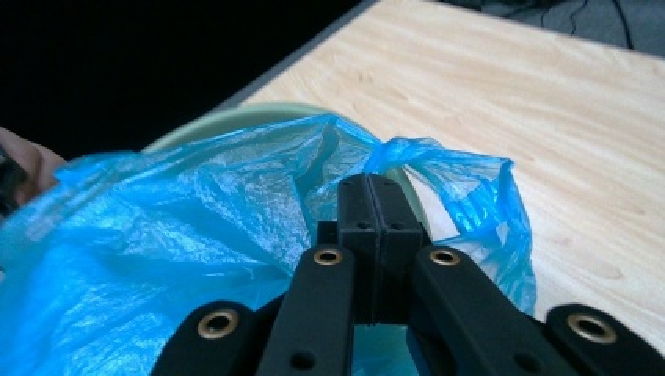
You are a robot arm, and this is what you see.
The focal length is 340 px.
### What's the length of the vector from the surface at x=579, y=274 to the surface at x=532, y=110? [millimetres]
195

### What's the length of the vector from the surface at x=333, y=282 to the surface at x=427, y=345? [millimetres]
26

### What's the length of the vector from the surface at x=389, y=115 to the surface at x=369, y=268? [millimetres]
395

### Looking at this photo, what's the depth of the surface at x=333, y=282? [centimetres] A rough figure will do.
7

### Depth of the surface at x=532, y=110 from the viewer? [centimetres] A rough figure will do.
39

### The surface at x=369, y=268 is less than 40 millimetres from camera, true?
no

